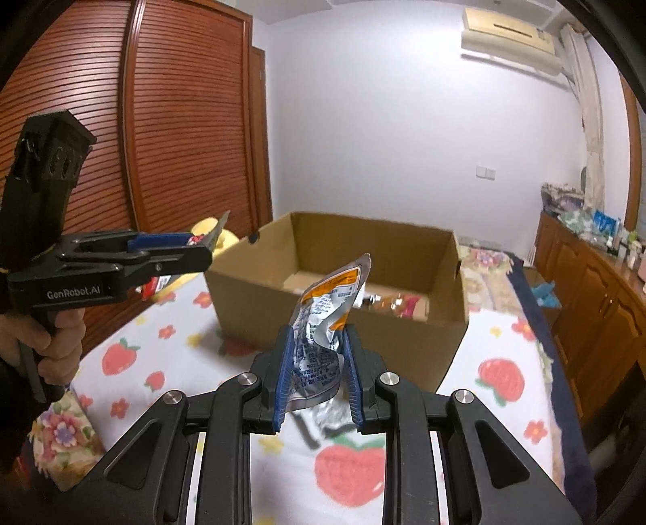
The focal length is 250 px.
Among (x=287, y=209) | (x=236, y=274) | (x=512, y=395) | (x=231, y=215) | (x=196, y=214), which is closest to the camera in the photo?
(x=512, y=395)

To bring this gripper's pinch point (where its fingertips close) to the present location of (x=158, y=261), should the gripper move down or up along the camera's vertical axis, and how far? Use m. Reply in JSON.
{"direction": "up", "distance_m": 0.040}

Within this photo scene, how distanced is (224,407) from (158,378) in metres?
0.302

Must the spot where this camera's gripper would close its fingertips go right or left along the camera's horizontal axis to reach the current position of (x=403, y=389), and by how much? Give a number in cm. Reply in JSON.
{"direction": "right", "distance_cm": 2.8}

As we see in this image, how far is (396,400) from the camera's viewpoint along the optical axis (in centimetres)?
6.8

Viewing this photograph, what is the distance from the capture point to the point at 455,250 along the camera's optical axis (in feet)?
1.001

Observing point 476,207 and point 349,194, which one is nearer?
point 476,207

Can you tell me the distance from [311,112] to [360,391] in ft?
7.503

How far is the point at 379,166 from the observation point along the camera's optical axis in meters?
1.891

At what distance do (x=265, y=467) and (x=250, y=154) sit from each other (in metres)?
1.350

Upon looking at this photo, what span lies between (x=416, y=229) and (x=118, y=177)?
0.941 meters

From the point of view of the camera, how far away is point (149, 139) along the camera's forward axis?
0.679 metres

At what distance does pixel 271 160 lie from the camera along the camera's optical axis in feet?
7.387

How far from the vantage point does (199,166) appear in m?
0.945

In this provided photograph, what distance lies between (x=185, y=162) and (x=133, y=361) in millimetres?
868

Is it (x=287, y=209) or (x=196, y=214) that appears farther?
(x=287, y=209)

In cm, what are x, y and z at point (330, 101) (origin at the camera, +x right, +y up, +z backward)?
(12.1, 140.2, -177.4)

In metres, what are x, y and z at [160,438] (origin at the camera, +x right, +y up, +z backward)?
(-0.044, -0.048, -0.047)

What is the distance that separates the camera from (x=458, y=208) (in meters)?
1.766

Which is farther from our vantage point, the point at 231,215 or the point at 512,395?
the point at 231,215

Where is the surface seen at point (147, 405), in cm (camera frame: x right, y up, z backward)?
(-21.7, -17.7, -22.8)

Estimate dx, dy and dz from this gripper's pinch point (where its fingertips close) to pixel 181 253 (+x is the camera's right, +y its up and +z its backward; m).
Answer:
(-0.086, 0.045, -0.011)

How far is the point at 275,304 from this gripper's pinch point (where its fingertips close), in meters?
0.135

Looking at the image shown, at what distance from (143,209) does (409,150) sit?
1.841m

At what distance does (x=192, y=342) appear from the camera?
33.7cm

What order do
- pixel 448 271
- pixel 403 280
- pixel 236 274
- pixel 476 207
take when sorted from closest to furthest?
1. pixel 448 271
2. pixel 236 274
3. pixel 403 280
4. pixel 476 207

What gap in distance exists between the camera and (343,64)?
1556mm
